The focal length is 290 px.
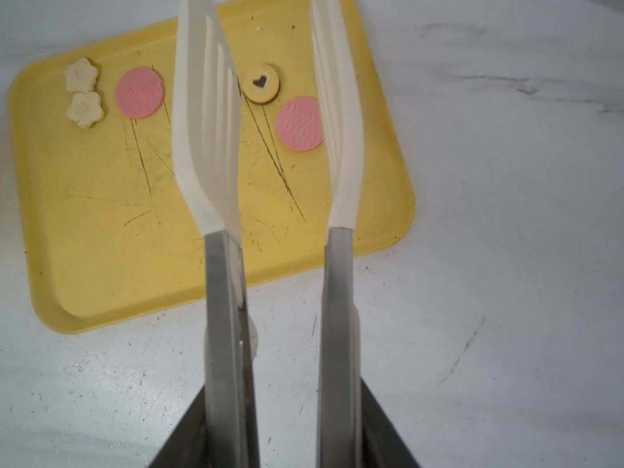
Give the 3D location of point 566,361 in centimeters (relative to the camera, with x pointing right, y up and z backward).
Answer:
(18.8, -8.9, -24.0)

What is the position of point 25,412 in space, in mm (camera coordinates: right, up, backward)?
(-227, -133, -214)

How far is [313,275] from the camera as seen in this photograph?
0.236 metres

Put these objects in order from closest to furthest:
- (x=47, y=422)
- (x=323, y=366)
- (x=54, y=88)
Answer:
(x=323, y=366) < (x=47, y=422) < (x=54, y=88)

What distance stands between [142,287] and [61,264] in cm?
7.2

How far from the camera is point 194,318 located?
227 millimetres

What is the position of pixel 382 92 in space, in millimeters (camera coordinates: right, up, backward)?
(58, 110, -247)

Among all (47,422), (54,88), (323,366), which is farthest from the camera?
(54,88)

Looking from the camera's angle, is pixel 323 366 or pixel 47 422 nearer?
pixel 323 366

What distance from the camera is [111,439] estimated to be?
21.5cm

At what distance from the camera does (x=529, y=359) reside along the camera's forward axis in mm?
239

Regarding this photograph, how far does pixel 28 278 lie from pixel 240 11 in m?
0.275

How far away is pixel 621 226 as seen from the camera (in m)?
0.253

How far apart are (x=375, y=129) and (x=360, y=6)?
0.358 feet

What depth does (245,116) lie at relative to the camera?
0.244 m

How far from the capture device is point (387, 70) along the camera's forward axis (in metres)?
0.256

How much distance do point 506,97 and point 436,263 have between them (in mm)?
145

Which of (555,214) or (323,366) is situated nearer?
(323,366)

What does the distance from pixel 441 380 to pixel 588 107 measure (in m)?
0.241

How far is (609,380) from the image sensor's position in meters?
0.241

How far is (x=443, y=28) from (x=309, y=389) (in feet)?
0.994

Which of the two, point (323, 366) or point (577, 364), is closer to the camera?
point (323, 366)

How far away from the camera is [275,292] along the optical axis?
233 millimetres
